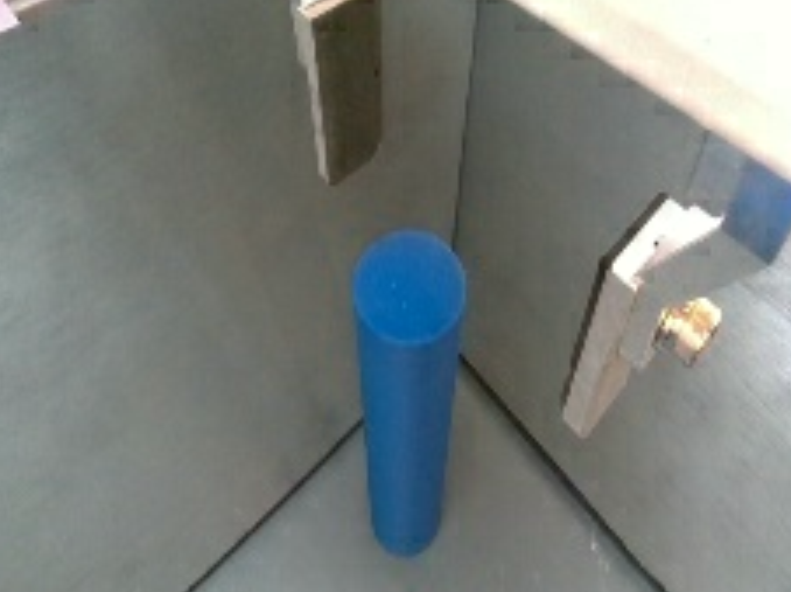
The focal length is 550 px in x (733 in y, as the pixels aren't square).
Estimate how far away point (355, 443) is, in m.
0.336
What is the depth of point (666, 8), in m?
0.068
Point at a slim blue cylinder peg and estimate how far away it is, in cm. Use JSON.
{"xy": [411, 292], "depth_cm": 19.3}
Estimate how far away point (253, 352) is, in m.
0.295
